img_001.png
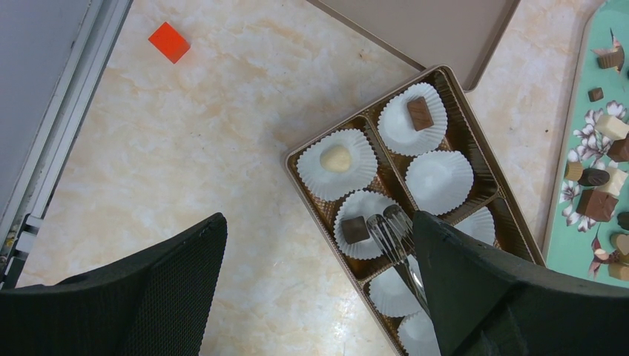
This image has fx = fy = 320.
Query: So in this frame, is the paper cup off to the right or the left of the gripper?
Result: Right.
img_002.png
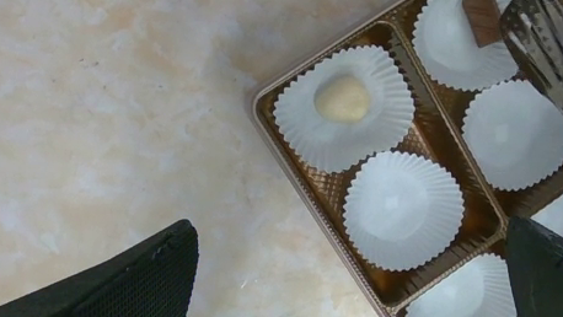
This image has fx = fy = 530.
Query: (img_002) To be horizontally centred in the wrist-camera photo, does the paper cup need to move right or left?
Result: Left.
